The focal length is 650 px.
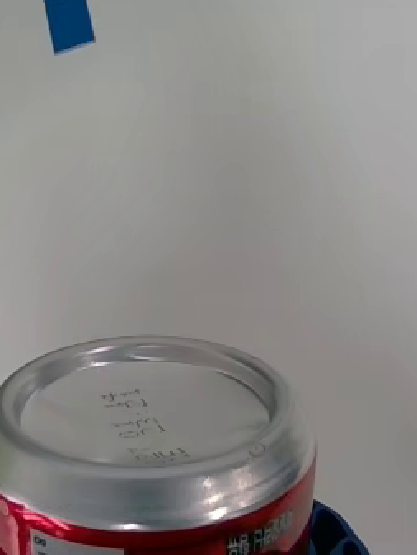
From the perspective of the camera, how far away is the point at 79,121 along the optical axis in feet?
0.870

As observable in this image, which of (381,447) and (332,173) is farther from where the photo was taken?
(332,173)

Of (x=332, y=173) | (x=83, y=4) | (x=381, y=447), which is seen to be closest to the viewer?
(x=381, y=447)

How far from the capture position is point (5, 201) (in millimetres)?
261

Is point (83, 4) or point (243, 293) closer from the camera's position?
point (243, 293)

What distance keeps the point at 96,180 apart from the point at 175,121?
0.039m

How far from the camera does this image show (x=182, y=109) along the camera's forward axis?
0.262 m

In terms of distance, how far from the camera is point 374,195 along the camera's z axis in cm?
24.7

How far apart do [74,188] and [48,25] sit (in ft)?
0.250

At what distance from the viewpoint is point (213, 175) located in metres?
0.255

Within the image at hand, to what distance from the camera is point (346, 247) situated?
0.244m

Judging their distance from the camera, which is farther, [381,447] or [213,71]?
[213,71]

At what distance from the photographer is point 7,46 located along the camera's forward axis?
0.906 ft

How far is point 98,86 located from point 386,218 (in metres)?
0.127

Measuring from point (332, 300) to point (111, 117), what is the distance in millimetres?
114

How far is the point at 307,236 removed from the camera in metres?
0.246

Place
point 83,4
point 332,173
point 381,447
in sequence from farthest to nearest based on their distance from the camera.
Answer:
1. point 83,4
2. point 332,173
3. point 381,447

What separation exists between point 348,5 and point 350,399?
153 millimetres

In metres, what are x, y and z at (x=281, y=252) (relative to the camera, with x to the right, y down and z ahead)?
(0.026, -0.009, 0.246)

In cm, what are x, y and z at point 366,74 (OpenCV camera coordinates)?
(6.0, -7.7, 25.7)

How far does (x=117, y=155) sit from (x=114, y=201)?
1.9cm

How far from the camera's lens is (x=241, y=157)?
255 mm

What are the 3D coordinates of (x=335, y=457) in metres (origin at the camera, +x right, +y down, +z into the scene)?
(0.044, 0.063, 0.229)
